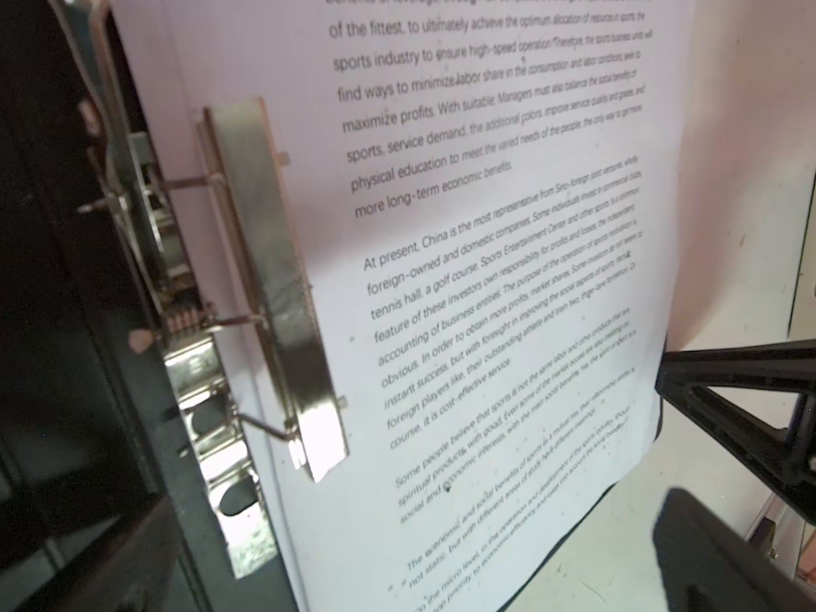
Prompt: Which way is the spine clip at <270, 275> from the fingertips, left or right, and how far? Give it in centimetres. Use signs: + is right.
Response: -2.7

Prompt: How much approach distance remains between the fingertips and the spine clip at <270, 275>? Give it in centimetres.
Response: 2.5

